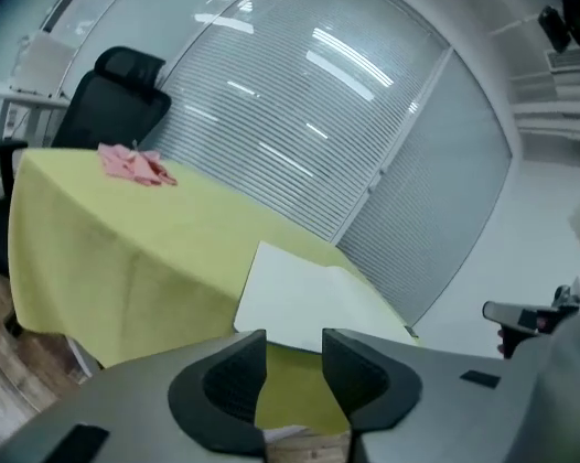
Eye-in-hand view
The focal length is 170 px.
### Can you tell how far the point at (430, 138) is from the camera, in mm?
671 millimeters

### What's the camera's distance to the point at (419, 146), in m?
0.683 meters

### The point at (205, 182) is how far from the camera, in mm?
498 millimeters

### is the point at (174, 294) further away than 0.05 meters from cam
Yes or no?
Yes

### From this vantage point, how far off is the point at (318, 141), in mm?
646 millimeters

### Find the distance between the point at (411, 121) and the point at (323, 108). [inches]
17.9 inches

